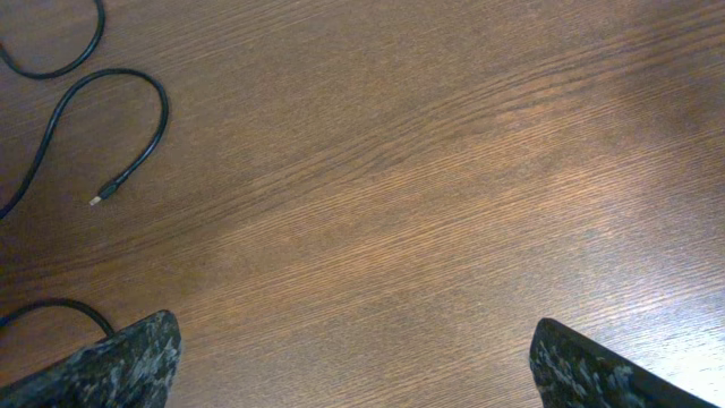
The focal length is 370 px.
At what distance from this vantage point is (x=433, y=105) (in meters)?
0.32

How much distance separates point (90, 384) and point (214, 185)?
0.29 meters

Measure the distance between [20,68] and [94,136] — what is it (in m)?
0.13

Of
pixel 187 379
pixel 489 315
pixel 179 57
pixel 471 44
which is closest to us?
pixel 489 315

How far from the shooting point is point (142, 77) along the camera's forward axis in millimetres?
368

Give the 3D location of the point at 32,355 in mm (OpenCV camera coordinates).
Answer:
(-294, 133, 324)

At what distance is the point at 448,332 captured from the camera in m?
0.28

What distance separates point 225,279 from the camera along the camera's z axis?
1.030 ft

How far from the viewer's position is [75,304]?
0.33 metres

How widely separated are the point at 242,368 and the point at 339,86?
25.6 centimetres

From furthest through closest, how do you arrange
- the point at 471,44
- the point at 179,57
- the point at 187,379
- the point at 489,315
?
the point at 179,57 > the point at 471,44 > the point at 187,379 > the point at 489,315

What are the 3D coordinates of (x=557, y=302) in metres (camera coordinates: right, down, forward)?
(0.146, 0.073, 0.275)

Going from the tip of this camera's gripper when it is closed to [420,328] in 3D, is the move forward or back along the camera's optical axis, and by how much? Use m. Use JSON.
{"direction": "forward", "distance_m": 0.189}

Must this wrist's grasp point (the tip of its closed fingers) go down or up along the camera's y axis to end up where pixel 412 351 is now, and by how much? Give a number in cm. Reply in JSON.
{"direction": "down", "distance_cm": 7.9}

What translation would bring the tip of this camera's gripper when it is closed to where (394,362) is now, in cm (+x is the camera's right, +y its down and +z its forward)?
(2.5, 8.7, 18.7)

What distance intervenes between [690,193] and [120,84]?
0.52m

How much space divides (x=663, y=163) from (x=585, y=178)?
0.194ft

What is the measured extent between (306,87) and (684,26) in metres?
0.32

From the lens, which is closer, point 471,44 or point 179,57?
point 471,44

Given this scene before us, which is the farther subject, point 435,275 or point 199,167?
point 199,167

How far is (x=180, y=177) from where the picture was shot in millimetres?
340

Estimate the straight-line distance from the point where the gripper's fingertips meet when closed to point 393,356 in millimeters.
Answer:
207

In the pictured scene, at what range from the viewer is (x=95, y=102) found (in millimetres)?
371

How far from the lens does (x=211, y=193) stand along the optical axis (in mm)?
332

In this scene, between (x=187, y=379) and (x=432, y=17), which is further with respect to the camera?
(x=432, y=17)

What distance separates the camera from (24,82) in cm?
39.0

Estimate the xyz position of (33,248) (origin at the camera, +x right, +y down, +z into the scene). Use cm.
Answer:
(-31.4, 4.2, 34.7)
